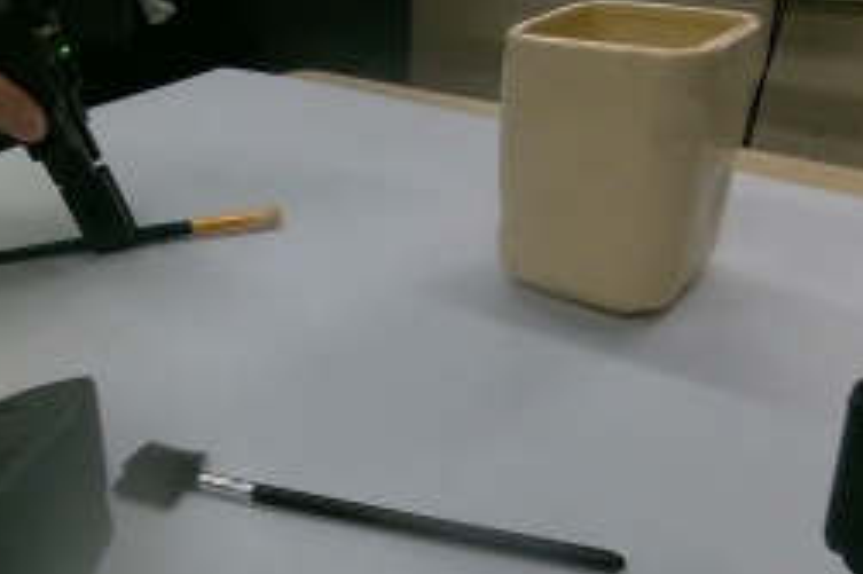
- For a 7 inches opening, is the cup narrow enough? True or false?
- true
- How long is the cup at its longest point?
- 5.3 inches
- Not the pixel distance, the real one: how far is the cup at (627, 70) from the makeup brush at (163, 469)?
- 8.4 inches
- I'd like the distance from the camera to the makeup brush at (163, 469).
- 10.0 inches
